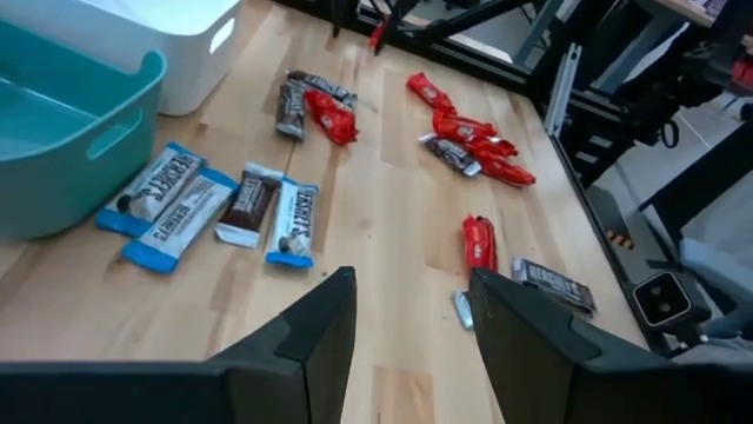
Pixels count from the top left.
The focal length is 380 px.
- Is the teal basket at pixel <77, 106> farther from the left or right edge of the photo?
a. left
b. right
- b. right
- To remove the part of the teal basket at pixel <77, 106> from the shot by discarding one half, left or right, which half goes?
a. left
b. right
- a. left
